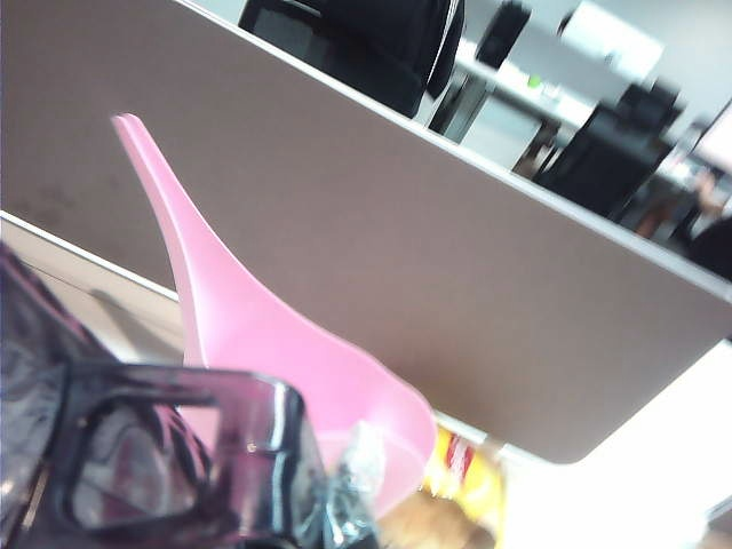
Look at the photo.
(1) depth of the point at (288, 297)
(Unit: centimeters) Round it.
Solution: 61 cm
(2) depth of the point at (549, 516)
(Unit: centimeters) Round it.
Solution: 66 cm
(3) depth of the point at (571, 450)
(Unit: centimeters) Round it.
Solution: 66 cm
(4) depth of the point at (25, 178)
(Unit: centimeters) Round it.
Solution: 60 cm
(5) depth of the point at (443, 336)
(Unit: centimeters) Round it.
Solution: 60 cm
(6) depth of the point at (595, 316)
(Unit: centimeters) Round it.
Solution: 55 cm
